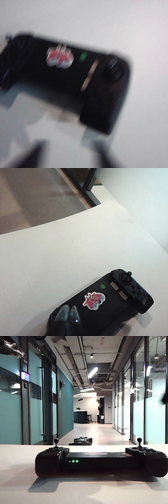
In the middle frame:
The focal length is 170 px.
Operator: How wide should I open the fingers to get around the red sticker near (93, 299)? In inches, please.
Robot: Approximately 1.4 inches.
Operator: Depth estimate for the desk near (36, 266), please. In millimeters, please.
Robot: Approximately 371 millimeters.
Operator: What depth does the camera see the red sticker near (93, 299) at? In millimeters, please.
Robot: Approximately 336 millimeters.
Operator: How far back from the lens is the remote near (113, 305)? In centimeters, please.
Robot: Approximately 34.4 centimeters.
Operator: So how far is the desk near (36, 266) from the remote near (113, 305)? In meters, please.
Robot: Approximately 0.177 meters.
